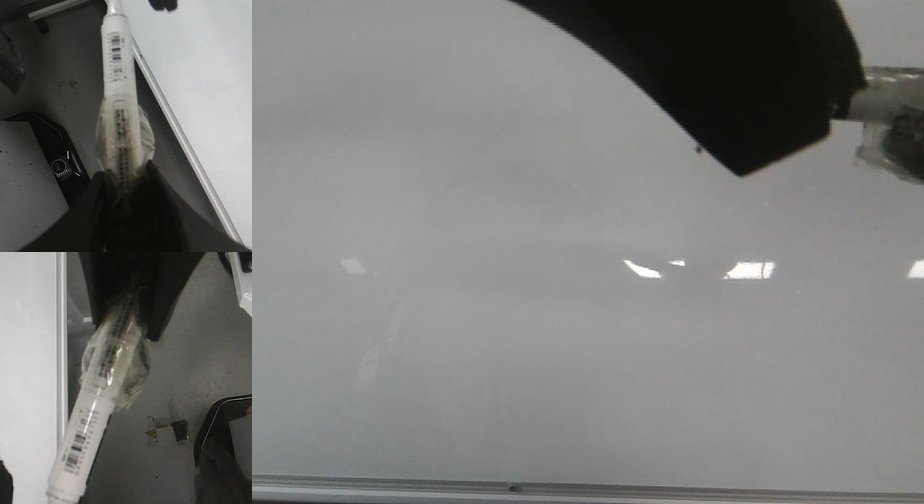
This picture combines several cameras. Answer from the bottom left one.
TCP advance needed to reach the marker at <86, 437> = 0.8 inches
